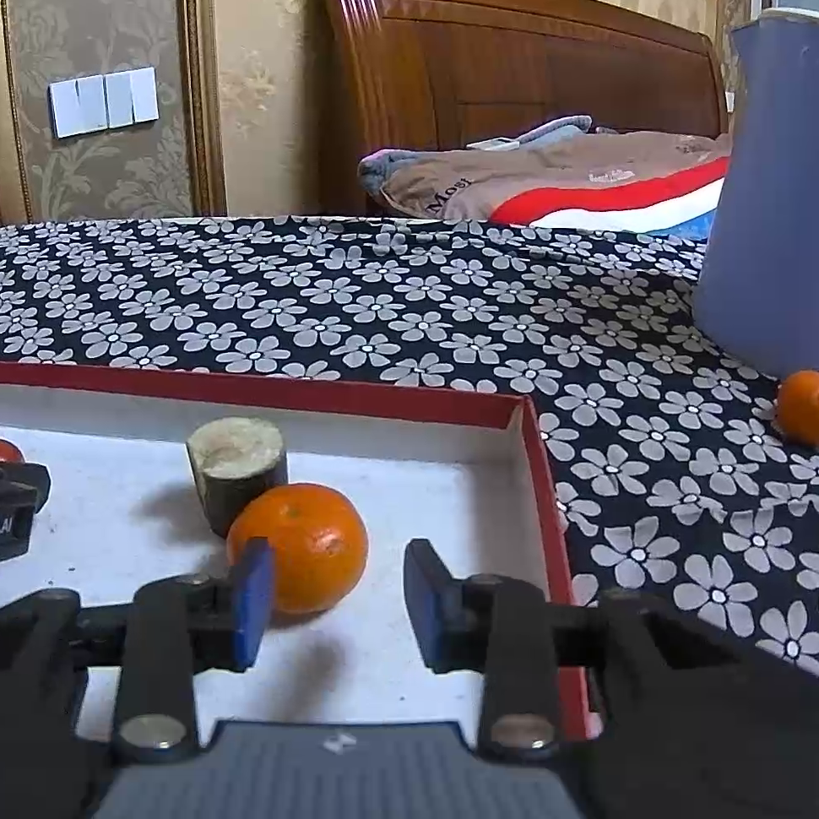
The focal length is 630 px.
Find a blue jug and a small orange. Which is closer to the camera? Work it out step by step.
Blue jug: at (809, 261), depth ≈ 29.6 cm
Small orange: at (311, 528), depth ≈ 18.8 cm
Depths: 18.8 < 29.6
Answer: small orange
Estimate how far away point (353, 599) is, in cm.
20.4
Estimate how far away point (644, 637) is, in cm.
7.2
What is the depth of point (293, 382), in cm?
25.1
